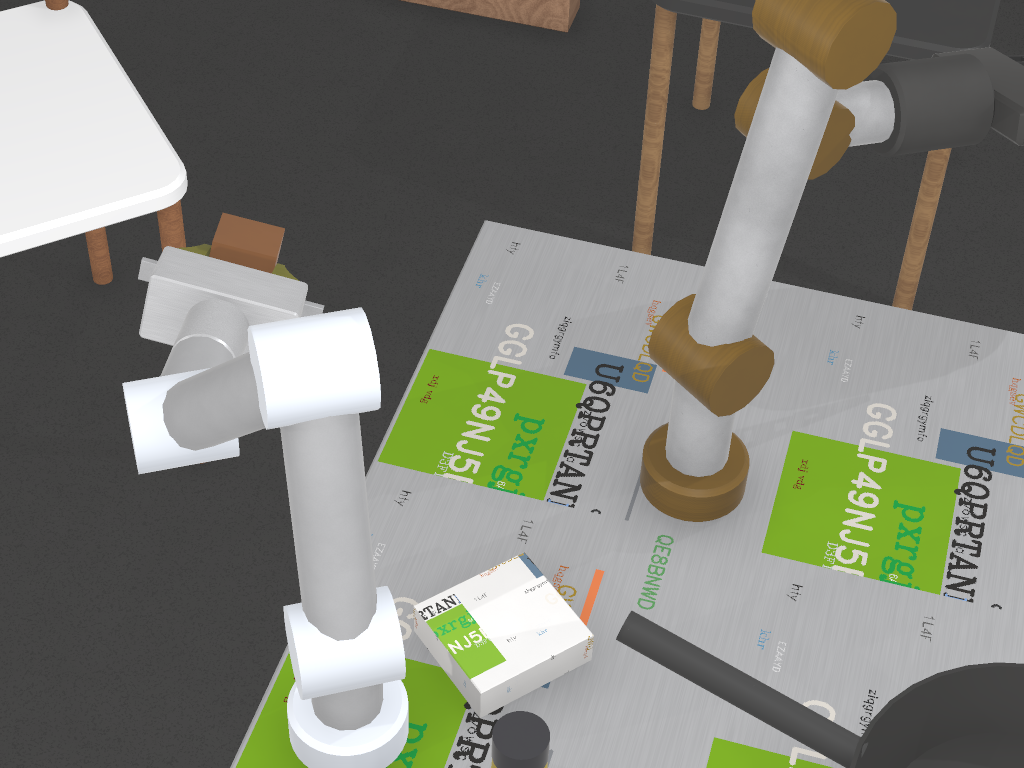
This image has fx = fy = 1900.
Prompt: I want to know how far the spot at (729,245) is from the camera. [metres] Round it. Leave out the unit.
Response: 1.2

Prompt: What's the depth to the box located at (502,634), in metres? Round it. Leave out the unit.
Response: 1.3

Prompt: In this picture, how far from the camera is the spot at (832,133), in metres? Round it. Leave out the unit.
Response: 1.4

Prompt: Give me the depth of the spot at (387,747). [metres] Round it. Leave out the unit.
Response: 1.2

